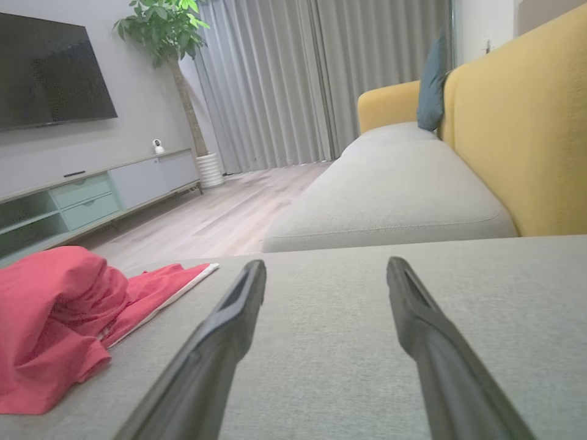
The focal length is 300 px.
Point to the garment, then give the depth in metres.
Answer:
[41,324], 0.293 metres

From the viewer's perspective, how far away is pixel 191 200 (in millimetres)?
3176

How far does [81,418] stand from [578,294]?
46.0 centimetres

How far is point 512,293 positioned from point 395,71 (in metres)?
3.560

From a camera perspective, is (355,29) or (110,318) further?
(355,29)

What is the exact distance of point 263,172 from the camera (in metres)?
3.965

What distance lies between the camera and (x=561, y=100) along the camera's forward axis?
42.4cm

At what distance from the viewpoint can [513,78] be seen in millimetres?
595

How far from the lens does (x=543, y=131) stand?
0.465 meters

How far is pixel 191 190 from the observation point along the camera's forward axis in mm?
3556

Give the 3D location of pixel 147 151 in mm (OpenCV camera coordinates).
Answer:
(-1442, -675, 3191)

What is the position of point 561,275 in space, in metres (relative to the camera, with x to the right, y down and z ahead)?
(0.272, 0.056, 0.275)

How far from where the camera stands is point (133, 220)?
2862 millimetres

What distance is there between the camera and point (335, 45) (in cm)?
340.7

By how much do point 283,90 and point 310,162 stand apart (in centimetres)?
89.4

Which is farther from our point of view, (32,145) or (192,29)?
(192,29)

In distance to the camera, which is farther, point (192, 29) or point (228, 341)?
point (192, 29)

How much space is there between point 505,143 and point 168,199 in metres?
3.354
